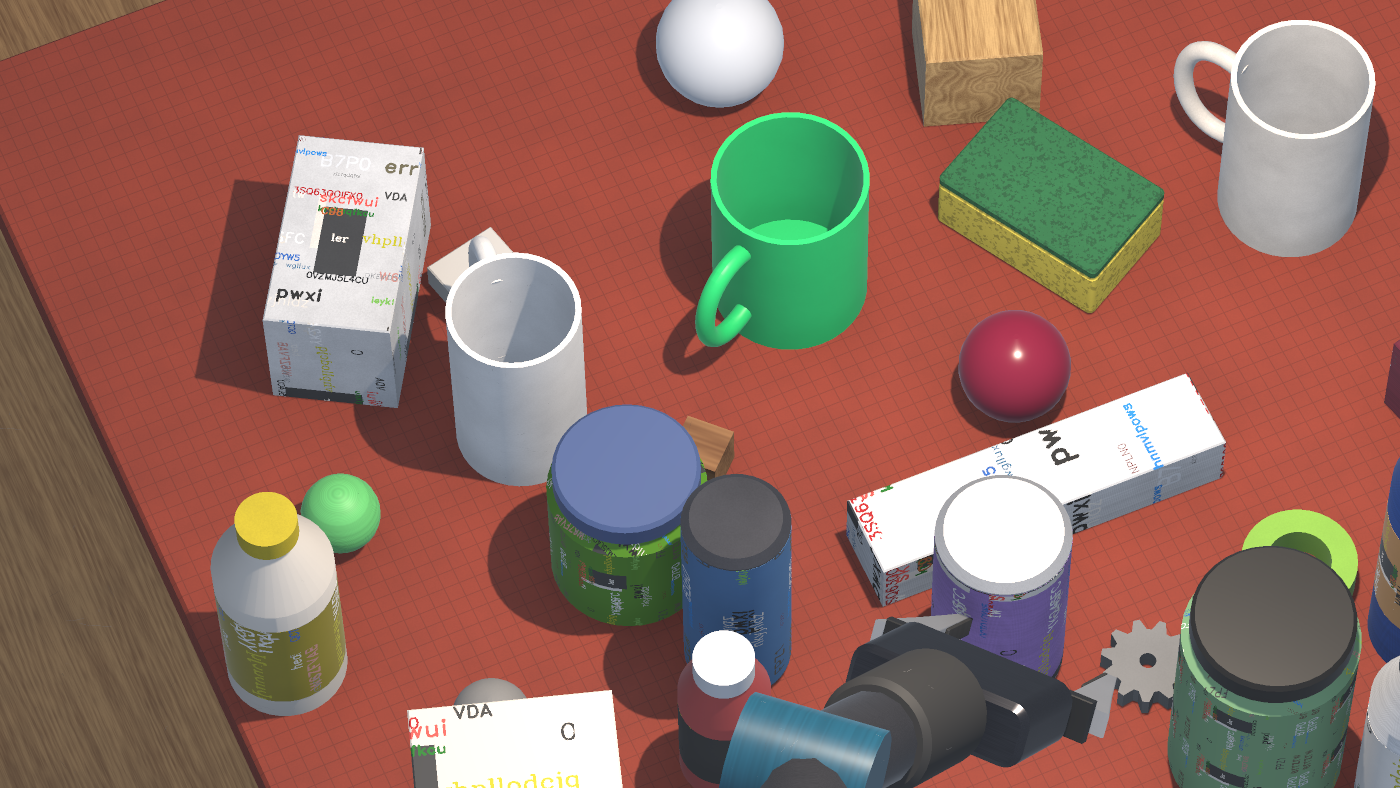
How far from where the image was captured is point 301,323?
2975 millimetres

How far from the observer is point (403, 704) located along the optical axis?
2.946 m

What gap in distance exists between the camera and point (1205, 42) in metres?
3.033

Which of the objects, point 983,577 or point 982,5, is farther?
point 982,5

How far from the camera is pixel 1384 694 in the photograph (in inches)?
110.82

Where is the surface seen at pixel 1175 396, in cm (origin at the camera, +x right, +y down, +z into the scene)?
(23.8, 0.1, 299.0)

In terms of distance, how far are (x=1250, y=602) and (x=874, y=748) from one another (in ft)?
0.914

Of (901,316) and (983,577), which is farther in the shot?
(901,316)

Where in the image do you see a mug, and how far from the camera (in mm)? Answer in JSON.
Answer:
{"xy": [514, 362], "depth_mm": 3029}

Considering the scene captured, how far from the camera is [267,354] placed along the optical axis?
300.4 centimetres

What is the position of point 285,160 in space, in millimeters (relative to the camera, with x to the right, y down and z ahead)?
(-216, -122, 3113)

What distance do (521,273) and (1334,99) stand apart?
436 mm

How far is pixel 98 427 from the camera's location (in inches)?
119.49

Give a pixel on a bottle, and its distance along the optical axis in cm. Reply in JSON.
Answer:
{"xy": [279, 608], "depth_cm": 285.6}

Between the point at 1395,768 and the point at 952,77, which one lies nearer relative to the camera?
the point at 1395,768

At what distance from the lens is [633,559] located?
2903mm

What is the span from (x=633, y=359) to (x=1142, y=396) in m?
0.262

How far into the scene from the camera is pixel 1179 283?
3067mm

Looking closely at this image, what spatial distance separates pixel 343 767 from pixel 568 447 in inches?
7.60
